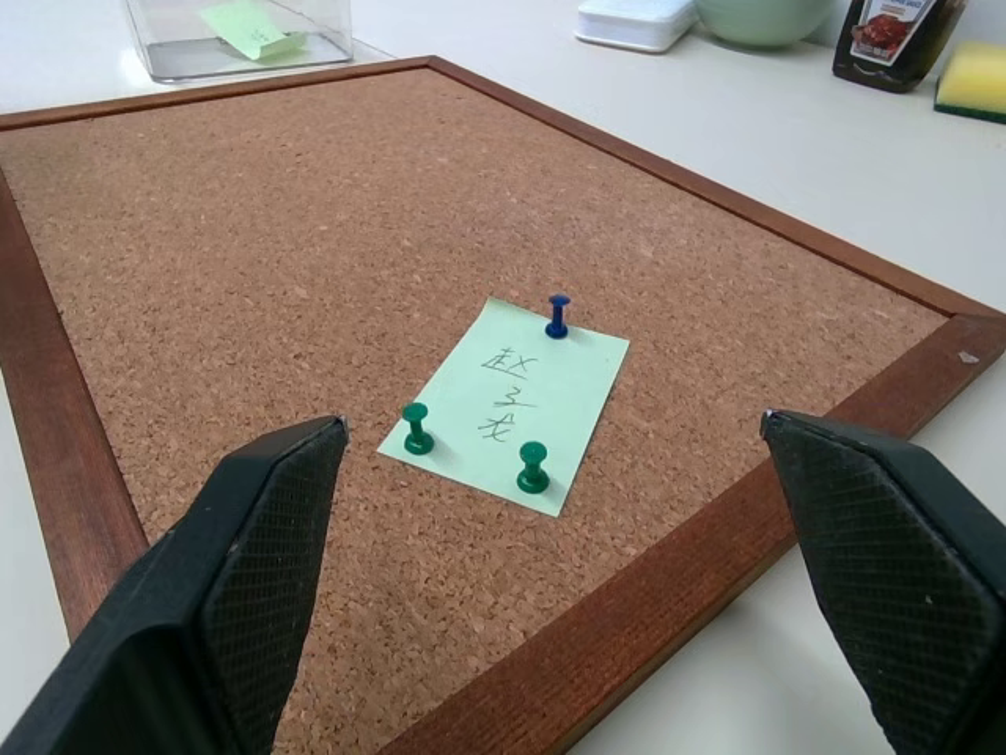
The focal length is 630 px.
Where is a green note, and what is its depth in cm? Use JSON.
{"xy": [511, 386], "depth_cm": 18.6}
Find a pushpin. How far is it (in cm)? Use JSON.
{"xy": [532, 480], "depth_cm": 15.7}
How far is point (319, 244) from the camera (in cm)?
24.1
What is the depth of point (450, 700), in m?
0.12
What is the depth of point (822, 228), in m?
0.30
